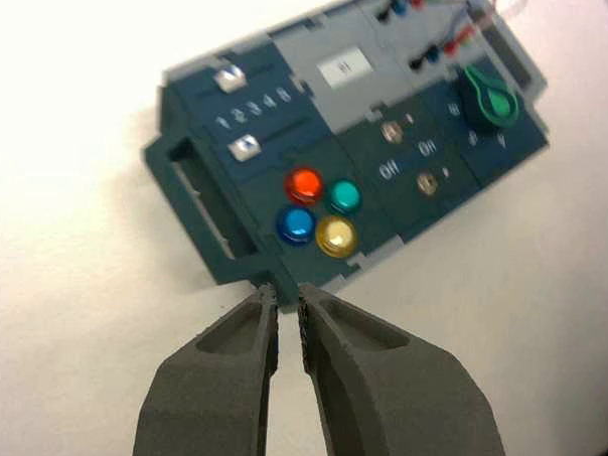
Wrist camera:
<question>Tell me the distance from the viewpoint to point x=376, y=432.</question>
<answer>7.3 centimeters.</answer>
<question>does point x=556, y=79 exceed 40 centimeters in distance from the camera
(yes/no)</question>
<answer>Yes.</answer>
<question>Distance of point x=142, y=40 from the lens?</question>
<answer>42.6 centimeters.</answer>
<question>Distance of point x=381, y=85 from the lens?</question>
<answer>40.0 centimeters.</answer>
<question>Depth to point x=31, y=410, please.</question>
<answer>32.2 centimeters.</answer>
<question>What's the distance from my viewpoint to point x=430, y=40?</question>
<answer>43.1 centimeters.</answer>
